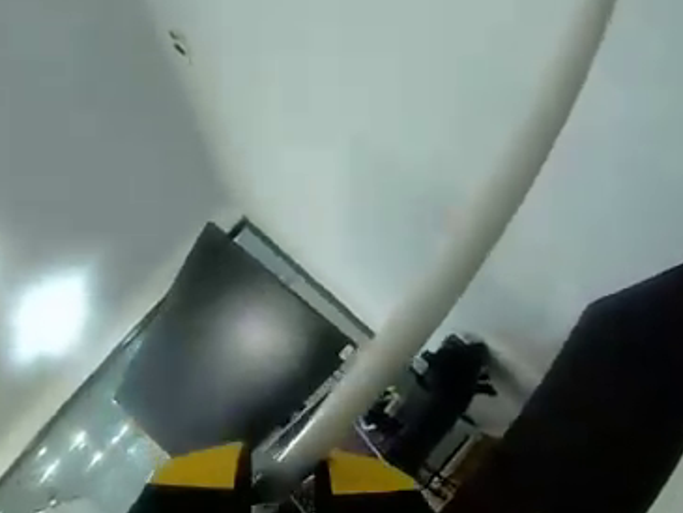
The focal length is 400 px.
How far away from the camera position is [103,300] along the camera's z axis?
2.19 m

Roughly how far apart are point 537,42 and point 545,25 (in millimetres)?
37

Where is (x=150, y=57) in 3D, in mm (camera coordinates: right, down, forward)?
(-764, -851, 1372)

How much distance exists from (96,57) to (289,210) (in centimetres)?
122.4

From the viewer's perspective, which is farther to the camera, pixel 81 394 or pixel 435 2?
pixel 81 394

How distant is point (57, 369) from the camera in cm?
217.9

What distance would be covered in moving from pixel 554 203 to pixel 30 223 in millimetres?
1914

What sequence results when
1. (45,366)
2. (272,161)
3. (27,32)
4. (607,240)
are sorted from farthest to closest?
(45,366), (272,161), (27,32), (607,240)

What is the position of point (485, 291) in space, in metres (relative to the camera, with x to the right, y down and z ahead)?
(0.464, 0.106, 1.213)

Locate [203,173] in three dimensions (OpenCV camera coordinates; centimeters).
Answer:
(-81.3, -50.4, 223.1)

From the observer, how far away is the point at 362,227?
1.57m

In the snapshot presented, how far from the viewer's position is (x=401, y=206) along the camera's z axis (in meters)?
1.23

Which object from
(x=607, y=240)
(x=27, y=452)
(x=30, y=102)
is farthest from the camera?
(x=27, y=452)

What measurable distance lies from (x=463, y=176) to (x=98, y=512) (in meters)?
3.73

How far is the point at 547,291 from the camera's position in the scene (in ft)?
3.13

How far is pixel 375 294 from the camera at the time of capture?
2.12 m

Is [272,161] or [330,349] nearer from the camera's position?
[330,349]

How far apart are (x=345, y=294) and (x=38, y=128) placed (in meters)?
2.03

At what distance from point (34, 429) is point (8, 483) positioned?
3.523ft

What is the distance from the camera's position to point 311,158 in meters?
1.40

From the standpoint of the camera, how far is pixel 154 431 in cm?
93.8

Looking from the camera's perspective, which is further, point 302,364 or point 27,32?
point 27,32

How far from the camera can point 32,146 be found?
1.16 metres
